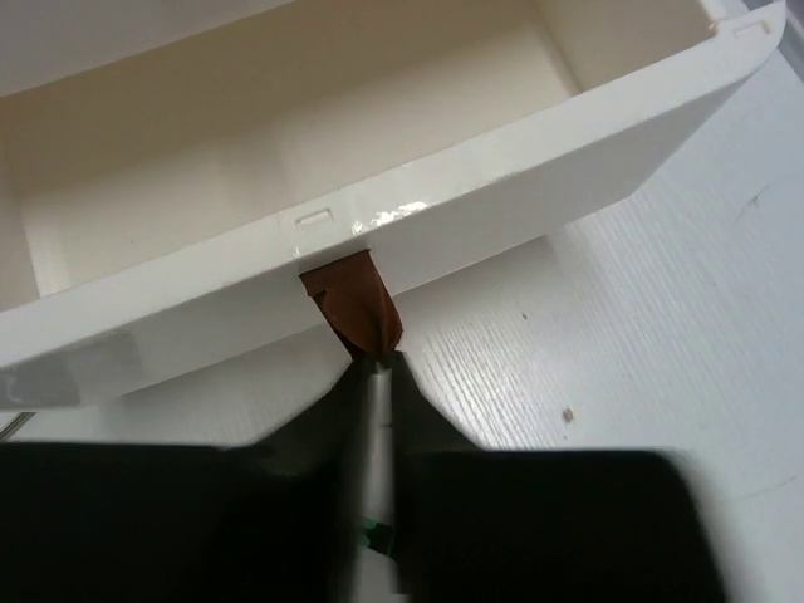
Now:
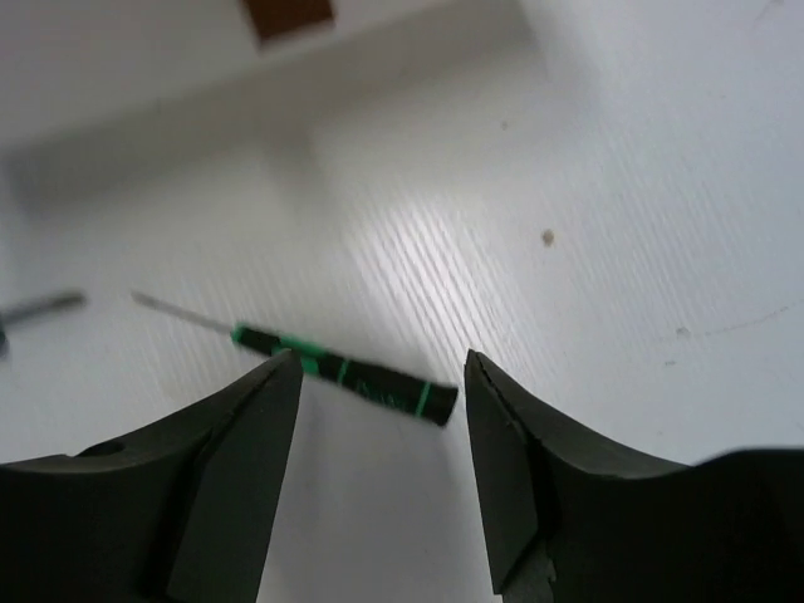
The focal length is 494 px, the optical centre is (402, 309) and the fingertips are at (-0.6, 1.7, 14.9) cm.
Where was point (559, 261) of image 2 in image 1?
[579, 437]
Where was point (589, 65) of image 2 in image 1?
[596, 263]
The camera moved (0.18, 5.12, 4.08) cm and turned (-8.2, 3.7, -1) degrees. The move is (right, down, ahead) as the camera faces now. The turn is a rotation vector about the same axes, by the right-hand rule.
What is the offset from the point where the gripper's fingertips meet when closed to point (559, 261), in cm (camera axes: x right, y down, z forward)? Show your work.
Match in image 1: (579, 437)
Lens distortion: small
Without the rotation = (579, 437) rotated by (8.2, -3.7, 1) degrees = (538, 365)
Shift in y = 365 - 261 = 104 px
Pixels from centre = 365 - 309 = 56 px
Depth = (focal length * move down - pixels from centre * move ahead) / shift = (494 * 5.12 - 56 * 4.08) / 104 = (2529.28 - 228.48) / 104 = 2300.8 / 104 = 22.1 cm
Right of the camera = (x - centre x) * depth / focal length = (559 - 402) * 22.1 / 494 = 7.0 cm
Down from the camera = (y - centre y) * depth / focal length = (261 - 309) * 22.1 / 494 = -2.1 cm
From the fingertips = (right, down, depth) - fingertips = (7.0, -2.1, 22.1) - (-0.6, 1.7, 14.9) = (7.6, -3.8, 7.2) cm
Between the fingers? no
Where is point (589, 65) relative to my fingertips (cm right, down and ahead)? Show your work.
Match in image 1: (596, 263)
Lens distortion: small
Without the rotation = (596, 263) rotated by (8.2, -3.7, 1) degrees = (565, 195)
Shift in y = 195 - 65 = 130 px
Pixels from centre = 195 - 309 = -114 px
Depth = (focal length * move down - pixels from centre * move ahead) / shift = (494 * 5.12 - (-114) * 4.08) / 130 = (2529.28 - (-465.12)) / 130 = 2994.4 / 130 = 23.0 cm
Right of the camera ≈ 8.9 cm
Down from the camera ≈ -11.5 cm
From the fingertips = (right, down, depth) - fingertips = (8.9, -11.5, 23.0) - (-0.6, 1.7, 14.9) = (9.5, -13.2, 8.1) cm
Between the fingers? no
